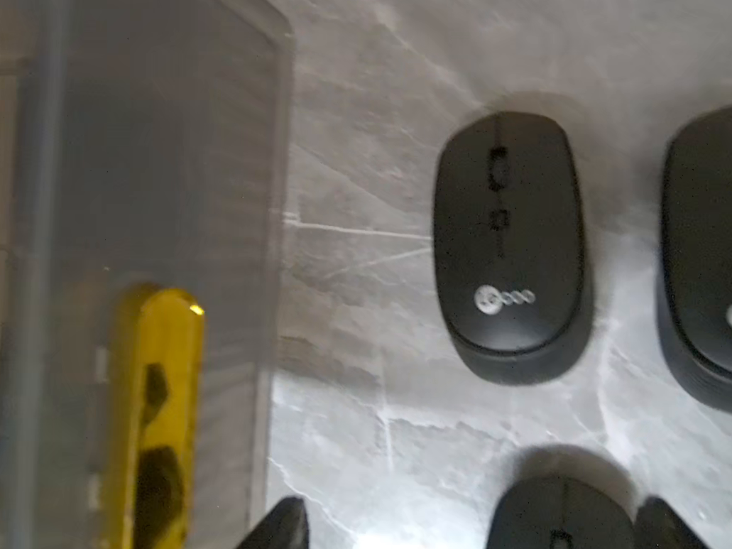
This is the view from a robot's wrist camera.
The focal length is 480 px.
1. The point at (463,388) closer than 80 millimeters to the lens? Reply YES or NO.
NO
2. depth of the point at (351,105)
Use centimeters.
22.6 centimeters
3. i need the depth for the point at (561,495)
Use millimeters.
170 millimeters
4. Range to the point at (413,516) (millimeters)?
213 millimeters
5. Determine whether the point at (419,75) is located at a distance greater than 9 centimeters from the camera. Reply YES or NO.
YES
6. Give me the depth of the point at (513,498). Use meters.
0.179 meters
